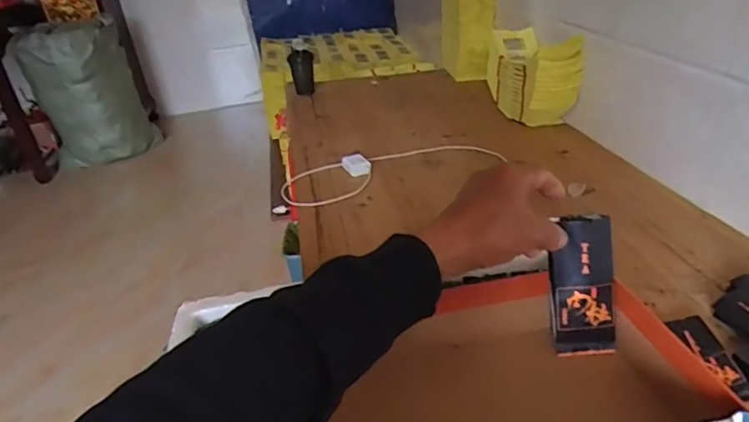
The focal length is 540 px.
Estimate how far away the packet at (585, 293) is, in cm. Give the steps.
Opposite edges: (579, 215), (585, 354)
Actual size ≈ 12.9 cm
Apparent size = sqrt((585 - 579)^2 + (354 - 215)^2) = 139 px
Distance from the camera = focal length * actual size / apparent size = 540 * 12.9 / 139 = 50.1 cm
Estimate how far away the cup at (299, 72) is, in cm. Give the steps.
Opposite edges: (300, 49), (302, 95)
Actual size ≈ 15.9 cm
Apparent size = sqrt((302 - 300)^2 + (95 - 49)^2) = 46 px
Distance from the camera = focal length * actual size / apparent size = 540 * 15.9 / 46 = 186.7 cm
